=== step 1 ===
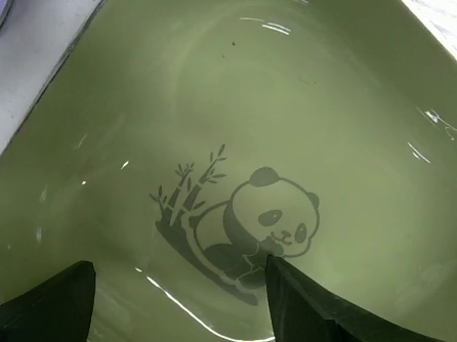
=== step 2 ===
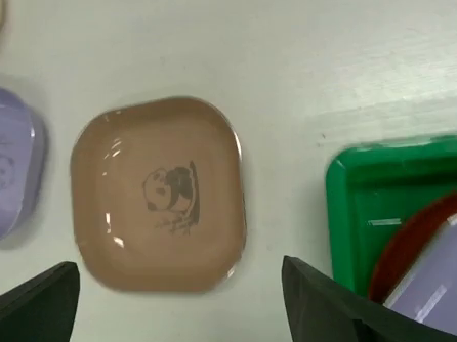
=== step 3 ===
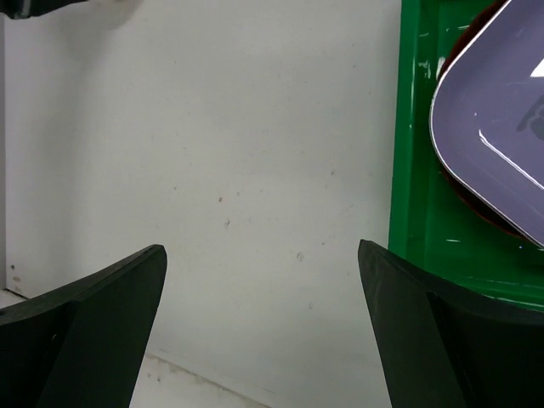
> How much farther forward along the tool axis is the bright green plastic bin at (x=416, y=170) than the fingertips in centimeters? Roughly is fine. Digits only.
8
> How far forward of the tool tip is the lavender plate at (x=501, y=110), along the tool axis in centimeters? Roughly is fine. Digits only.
9
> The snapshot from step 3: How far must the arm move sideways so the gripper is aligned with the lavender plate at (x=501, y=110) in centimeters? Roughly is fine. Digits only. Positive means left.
-14
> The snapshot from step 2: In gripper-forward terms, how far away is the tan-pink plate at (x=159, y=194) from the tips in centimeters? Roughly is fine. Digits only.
15
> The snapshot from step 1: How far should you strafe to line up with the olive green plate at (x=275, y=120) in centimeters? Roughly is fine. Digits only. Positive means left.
-3
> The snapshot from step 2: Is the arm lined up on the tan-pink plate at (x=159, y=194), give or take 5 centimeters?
no
